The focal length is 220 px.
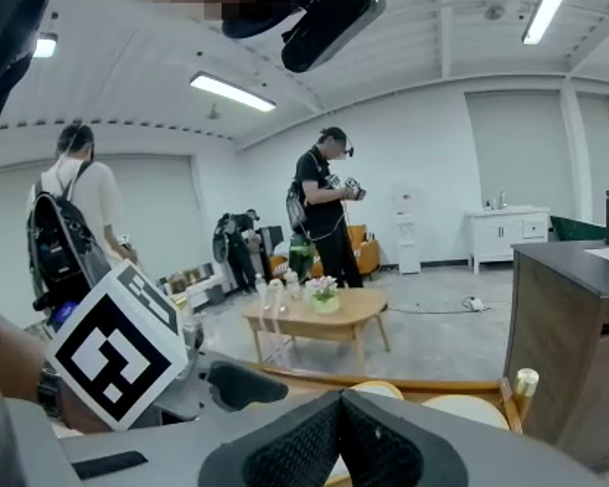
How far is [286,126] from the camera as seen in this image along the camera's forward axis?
3678mm

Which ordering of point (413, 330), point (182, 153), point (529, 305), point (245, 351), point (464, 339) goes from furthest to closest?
point (182, 153)
point (245, 351)
point (413, 330)
point (464, 339)
point (529, 305)

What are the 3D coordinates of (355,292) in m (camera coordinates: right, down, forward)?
(0.312, 0.297, 1.306)

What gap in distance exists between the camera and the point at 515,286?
0.540 metres

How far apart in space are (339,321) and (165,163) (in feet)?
12.497

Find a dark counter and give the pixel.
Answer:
[573,267]

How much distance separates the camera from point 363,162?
10.748ft

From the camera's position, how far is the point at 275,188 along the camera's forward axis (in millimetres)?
4137

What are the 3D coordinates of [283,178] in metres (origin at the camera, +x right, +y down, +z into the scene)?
(-0.374, -1.162, 4.011)

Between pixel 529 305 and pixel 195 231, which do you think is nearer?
pixel 529 305

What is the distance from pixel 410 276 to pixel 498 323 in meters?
1.539

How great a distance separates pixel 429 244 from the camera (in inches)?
115.82

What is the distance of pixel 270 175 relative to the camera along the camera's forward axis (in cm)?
413.5

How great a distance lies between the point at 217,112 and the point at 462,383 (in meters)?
3.304

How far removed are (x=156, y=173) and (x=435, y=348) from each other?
4.206 metres

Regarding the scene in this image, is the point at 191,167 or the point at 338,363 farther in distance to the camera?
the point at 191,167

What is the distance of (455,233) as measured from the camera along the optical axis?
2727mm

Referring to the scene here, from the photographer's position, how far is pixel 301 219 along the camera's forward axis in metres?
1.660
